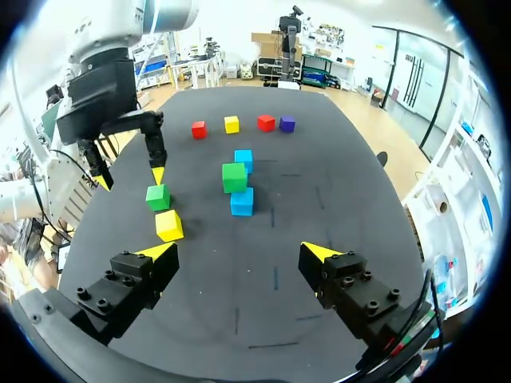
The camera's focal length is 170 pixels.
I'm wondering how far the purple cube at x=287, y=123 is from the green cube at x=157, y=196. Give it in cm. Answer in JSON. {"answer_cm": 32.0}
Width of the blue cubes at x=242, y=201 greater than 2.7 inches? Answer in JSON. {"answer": false}
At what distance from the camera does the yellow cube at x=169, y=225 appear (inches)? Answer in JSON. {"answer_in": 7.8}
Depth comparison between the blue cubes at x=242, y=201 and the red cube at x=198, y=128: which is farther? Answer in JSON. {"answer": "red cube"}
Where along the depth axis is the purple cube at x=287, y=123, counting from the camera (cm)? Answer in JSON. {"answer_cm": 37.3}
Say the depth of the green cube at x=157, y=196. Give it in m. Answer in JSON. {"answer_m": 0.231}
